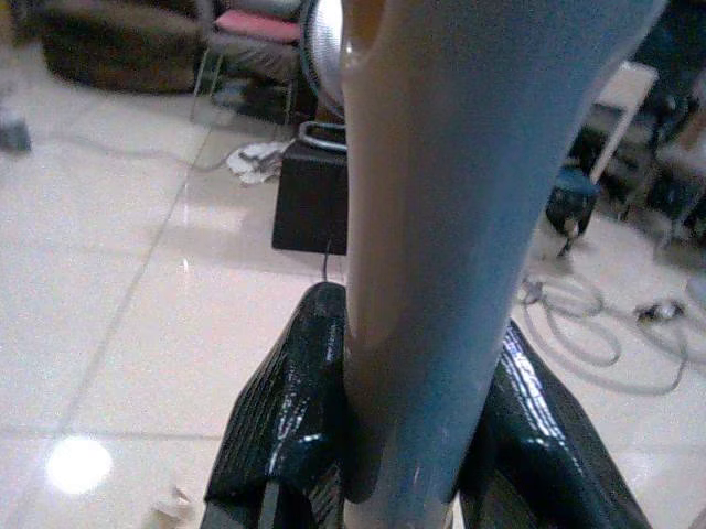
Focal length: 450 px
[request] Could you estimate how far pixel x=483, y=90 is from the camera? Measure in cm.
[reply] 5.0 cm
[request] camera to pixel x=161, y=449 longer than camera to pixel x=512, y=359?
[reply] yes
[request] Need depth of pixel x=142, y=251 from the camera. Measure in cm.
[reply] 113.2 cm
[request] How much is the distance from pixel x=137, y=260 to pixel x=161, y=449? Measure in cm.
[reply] 52.7 cm
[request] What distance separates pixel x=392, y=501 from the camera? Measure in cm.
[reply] 6.7 cm
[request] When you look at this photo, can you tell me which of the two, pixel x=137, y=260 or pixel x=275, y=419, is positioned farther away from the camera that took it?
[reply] pixel x=137, y=260
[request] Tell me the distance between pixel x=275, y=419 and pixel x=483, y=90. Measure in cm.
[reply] 4.6 cm
